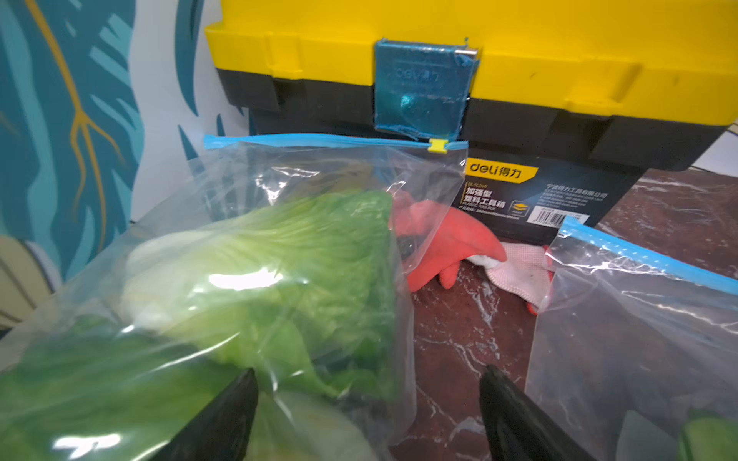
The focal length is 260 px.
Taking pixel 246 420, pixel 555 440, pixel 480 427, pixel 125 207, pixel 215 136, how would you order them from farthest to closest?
pixel 215 136 > pixel 125 207 > pixel 480 427 > pixel 246 420 > pixel 555 440

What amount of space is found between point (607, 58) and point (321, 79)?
17.6 cm

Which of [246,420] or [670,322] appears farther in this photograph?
[670,322]

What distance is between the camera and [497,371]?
8.8cm

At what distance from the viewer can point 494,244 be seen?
0.220 metres

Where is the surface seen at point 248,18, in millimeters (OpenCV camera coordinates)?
(-89, -146, 191)

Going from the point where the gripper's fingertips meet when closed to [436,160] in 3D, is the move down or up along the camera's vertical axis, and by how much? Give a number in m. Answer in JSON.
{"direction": "up", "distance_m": 0.097}

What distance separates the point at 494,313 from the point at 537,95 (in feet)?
0.501

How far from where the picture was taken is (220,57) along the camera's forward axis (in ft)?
0.675

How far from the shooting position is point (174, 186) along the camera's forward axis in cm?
25.7

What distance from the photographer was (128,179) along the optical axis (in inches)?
8.63

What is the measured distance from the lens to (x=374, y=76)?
18.0 centimetres

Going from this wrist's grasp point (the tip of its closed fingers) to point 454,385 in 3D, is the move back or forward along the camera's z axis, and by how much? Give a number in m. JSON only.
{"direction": "forward", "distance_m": 0.085}

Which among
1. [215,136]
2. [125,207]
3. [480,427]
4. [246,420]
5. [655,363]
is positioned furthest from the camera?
[215,136]

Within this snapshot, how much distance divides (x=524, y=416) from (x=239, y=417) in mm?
84

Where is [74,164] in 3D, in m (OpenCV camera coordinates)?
(-0.212, -0.044, 0.186)

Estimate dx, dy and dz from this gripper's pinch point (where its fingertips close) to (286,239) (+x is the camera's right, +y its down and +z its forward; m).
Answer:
(-0.044, -0.045, 0.044)

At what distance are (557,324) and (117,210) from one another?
37.3cm

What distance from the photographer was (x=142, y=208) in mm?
234

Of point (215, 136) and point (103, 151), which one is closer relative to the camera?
point (103, 151)

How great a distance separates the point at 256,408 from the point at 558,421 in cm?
18.7

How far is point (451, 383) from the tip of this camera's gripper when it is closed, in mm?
116

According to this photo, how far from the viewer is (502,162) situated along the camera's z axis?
0.206m

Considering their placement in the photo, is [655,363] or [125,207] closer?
[655,363]

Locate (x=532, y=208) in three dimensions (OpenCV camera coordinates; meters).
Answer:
(0.144, -0.017, 0.226)

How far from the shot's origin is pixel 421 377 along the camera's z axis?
0.603 ft

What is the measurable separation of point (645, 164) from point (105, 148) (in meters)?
0.388
